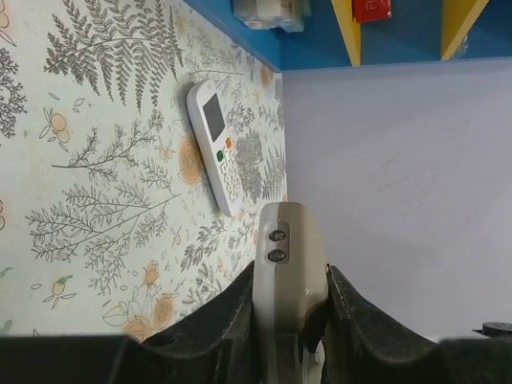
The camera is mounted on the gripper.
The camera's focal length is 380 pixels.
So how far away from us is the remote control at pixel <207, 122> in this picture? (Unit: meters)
Depth: 0.347 m.
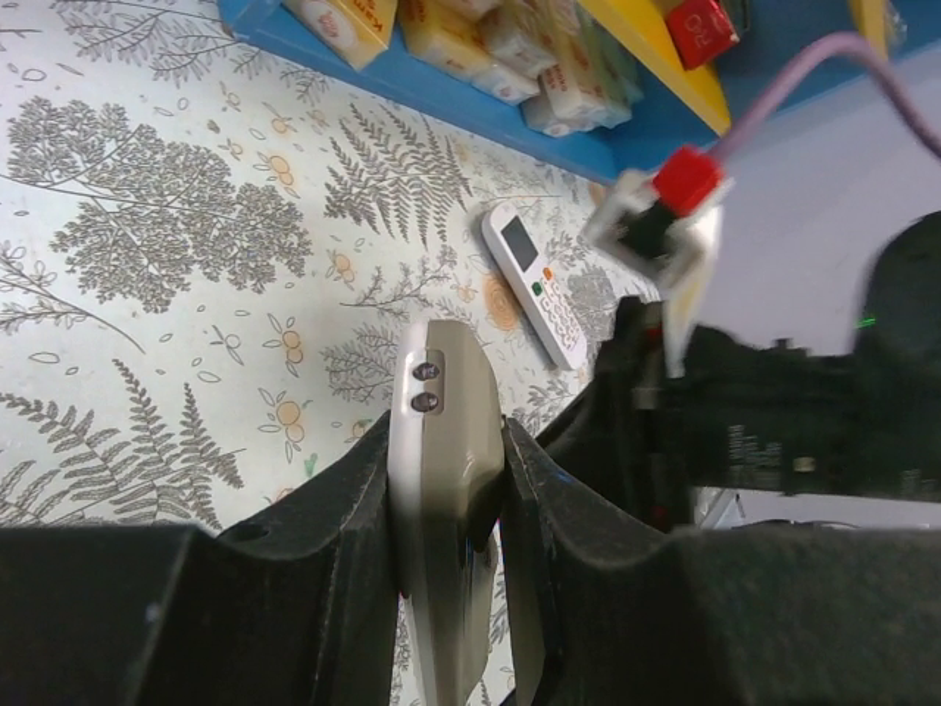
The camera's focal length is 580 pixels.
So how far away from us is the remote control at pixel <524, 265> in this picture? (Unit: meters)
Depth: 0.436 m.
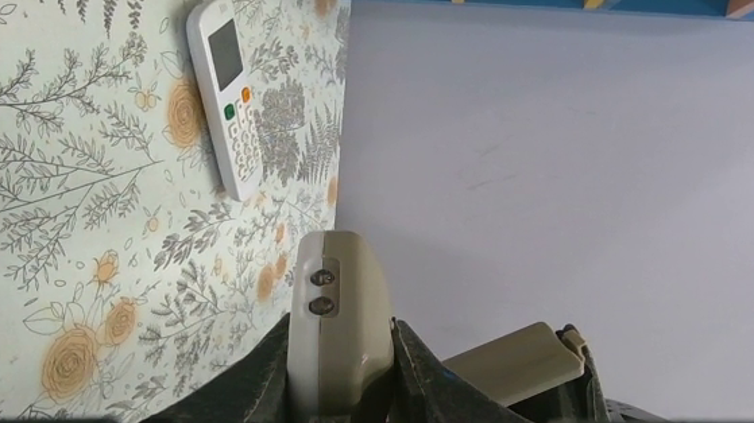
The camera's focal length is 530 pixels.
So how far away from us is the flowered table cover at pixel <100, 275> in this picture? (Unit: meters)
Depth: 0.296 m.
